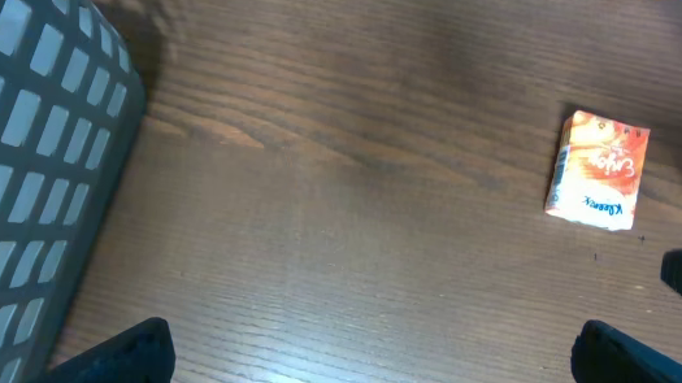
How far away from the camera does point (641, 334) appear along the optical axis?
0.29m

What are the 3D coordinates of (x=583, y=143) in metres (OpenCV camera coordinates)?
(0.171, -0.034, 0.285)

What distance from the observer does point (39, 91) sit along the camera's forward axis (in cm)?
21.4

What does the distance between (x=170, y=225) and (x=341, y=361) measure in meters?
0.16

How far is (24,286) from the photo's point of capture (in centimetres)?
25.1

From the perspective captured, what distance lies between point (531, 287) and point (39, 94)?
32.1 centimetres

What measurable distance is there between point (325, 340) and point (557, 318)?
0.17 metres

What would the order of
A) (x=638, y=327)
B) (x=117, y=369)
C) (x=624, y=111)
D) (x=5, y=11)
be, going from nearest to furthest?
1. (x=117, y=369)
2. (x=5, y=11)
3. (x=638, y=327)
4. (x=624, y=111)

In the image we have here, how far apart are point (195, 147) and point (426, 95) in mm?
184

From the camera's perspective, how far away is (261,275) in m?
0.32

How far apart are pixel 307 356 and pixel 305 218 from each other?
9.9cm

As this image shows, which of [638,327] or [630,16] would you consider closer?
[638,327]

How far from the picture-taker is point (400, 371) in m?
0.30

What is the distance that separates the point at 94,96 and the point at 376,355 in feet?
0.81

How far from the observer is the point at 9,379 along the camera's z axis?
269 mm

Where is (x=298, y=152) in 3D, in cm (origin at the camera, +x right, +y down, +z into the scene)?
(-3.2, -3.0, 32.8)

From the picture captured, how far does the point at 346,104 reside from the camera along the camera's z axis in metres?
0.33

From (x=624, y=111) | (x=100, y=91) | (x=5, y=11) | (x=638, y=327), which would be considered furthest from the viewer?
(x=624, y=111)

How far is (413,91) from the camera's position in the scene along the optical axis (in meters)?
0.33

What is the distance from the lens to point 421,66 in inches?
13.06

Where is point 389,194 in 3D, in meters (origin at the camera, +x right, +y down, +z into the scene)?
(0.037, 0.002, 0.318)

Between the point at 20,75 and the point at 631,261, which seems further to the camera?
the point at 631,261

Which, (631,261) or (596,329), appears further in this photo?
(631,261)
